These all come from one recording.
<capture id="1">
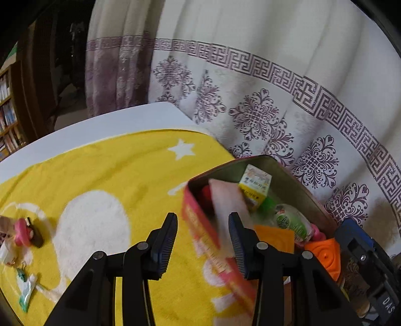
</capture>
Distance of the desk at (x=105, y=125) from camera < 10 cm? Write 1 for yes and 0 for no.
0

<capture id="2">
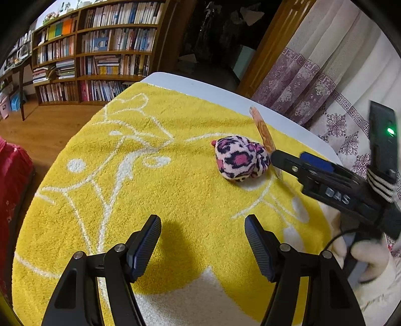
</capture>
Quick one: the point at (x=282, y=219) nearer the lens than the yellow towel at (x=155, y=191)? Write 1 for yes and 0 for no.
0

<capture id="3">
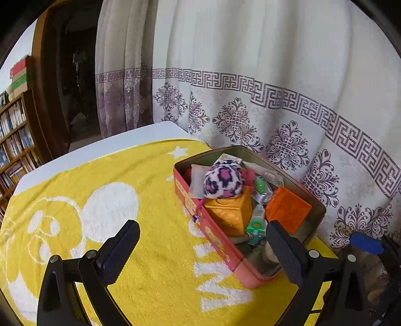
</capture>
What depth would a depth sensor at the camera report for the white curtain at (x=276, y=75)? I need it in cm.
roughly 21.9 cm

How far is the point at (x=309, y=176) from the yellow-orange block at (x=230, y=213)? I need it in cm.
roughly 19.6 cm

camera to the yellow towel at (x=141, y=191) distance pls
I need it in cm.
roughly 30.0 cm

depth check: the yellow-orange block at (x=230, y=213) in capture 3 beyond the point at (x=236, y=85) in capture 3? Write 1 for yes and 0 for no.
0

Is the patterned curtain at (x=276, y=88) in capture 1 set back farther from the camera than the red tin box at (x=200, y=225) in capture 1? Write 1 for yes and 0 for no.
1

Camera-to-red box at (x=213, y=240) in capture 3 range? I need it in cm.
roughly 20.7 cm

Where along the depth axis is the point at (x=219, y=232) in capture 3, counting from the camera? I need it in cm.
roughly 17.7 cm

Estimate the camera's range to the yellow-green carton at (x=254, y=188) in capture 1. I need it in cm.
roughly 20.8 cm

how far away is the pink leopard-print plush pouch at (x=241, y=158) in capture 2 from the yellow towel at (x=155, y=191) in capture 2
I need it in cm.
roughly 9.1 cm

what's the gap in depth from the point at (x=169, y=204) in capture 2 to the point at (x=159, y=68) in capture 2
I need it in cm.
roughly 101.3 cm

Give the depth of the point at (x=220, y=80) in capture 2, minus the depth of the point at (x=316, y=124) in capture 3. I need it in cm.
209.5 cm

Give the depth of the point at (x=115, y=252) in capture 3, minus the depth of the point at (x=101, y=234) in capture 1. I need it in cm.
-9.8 cm

